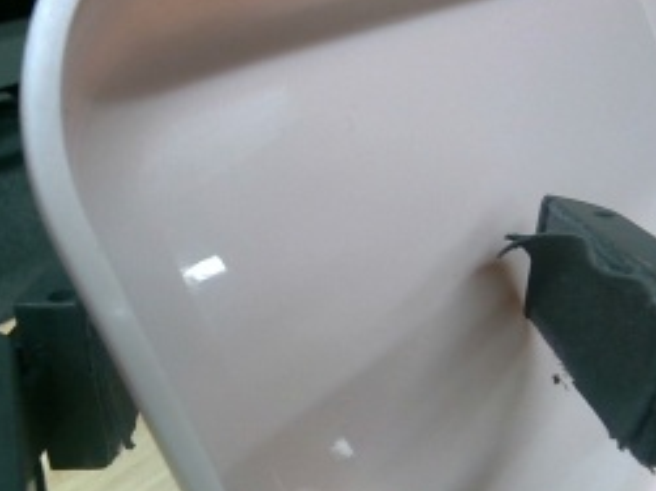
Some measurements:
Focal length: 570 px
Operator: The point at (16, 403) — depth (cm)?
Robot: I'd estimate 6.5cm.
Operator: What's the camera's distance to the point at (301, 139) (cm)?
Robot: Somewhere near 11.2cm.
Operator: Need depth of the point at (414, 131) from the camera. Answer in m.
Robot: It's 0.135m away.
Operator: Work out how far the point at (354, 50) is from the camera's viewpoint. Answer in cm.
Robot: Roughly 12.7cm from the viewpoint.
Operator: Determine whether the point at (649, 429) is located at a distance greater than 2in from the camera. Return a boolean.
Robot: true
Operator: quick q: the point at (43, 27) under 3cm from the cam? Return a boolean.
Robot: false
